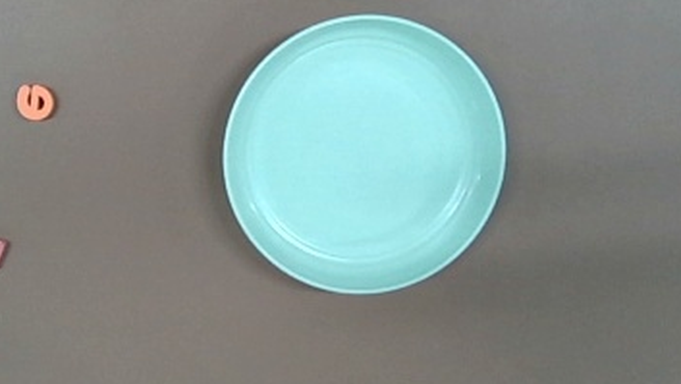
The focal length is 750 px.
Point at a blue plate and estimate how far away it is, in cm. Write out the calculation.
Position in the image: (365, 132)
Endpoints: (224, 154), (504, 154)
Size in the image = 504 - 224 = 280 px
True size ~ 19.6 cm
Distance from the camera = focal length * true size / size in the image = 750 * 19.6 / 280 = 52.5 cm
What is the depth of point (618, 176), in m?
0.549
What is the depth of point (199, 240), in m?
0.559
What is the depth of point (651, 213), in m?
0.554
